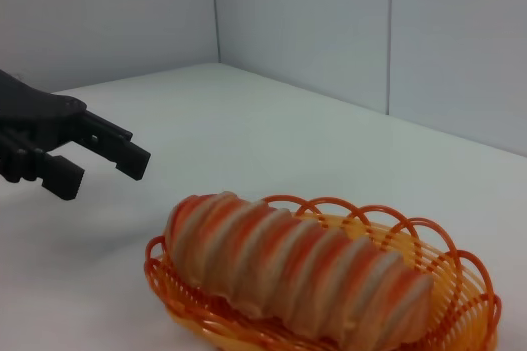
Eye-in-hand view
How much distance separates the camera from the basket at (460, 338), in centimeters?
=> The depth is 29.3 centimeters.
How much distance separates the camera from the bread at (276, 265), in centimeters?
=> The depth is 31.0 centimeters.
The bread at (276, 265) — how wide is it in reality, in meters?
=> Around 0.057 meters across.
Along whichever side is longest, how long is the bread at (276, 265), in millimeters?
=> Roughly 149 millimeters at its longest.
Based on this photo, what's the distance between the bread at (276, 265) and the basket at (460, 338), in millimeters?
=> ~95 millimeters
